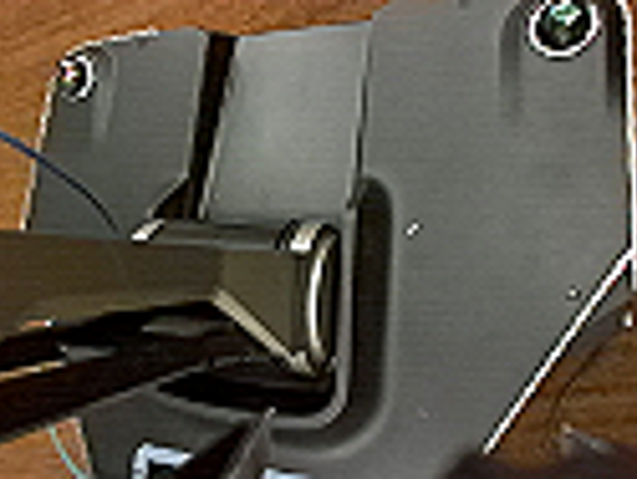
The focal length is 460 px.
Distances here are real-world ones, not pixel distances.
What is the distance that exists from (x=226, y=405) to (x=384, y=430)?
0.142m

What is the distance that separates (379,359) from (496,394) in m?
0.098

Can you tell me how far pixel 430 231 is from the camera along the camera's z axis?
0.400 meters

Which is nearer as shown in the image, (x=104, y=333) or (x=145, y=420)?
(x=104, y=333)

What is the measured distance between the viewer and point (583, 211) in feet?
1.194

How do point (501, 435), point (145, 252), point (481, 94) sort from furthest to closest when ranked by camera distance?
point (481, 94) > point (501, 435) > point (145, 252)

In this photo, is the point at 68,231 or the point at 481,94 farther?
the point at 68,231

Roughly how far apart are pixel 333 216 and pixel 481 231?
14.0 centimetres

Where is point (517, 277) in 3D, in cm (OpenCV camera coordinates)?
(16.4, 3.2, 37.1)

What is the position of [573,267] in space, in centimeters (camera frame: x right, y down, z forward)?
(20.5, 2.3, 35.9)

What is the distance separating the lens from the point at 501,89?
1.316ft

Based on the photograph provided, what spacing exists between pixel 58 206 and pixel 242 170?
233mm

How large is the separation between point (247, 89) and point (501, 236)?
337mm

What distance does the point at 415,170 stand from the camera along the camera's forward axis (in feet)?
1.360

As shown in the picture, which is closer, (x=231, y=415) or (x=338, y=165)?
(x=231, y=415)

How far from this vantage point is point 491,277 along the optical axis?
1.239ft

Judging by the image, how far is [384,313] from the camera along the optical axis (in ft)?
1.305

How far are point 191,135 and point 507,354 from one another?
0.387 metres

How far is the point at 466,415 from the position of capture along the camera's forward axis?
364 millimetres

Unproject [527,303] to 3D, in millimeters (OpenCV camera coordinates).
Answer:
(170, 52, 365)

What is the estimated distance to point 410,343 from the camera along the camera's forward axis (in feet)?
1.271

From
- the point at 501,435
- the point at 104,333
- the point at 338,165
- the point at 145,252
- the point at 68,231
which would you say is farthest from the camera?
the point at 68,231

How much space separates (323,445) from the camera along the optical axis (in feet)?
1.292
